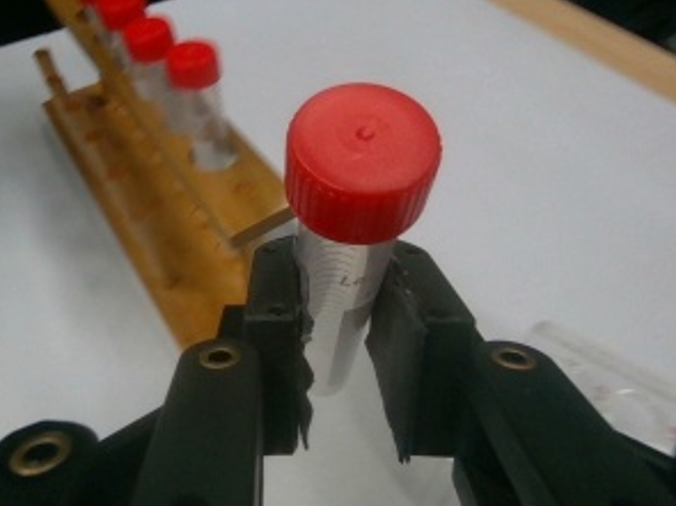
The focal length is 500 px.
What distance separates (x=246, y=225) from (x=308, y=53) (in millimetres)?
275

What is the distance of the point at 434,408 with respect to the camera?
0.257 ft

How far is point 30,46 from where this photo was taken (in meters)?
0.41

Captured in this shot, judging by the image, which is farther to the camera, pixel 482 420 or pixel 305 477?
pixel 305 477

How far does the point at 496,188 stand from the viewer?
1.108 ft

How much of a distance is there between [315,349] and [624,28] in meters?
1.69

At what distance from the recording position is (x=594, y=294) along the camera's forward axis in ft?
0.96

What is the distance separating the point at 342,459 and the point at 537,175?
231 mm

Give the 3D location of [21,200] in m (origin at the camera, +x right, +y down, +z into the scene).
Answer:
(-0.205, -0.034, 0.304)

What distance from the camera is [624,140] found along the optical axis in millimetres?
376

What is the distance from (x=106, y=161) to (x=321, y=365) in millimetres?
188

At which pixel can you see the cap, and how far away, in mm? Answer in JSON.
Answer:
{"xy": [363, 156], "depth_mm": 53}

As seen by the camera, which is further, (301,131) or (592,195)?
(592,195)

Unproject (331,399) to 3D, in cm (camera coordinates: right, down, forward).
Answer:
(-0.4, 7.1, 24.2)

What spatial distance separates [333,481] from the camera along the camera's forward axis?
0.22 metres

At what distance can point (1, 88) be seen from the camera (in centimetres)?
37.0

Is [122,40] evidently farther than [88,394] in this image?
No

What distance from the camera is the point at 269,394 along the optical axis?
77 millimetres
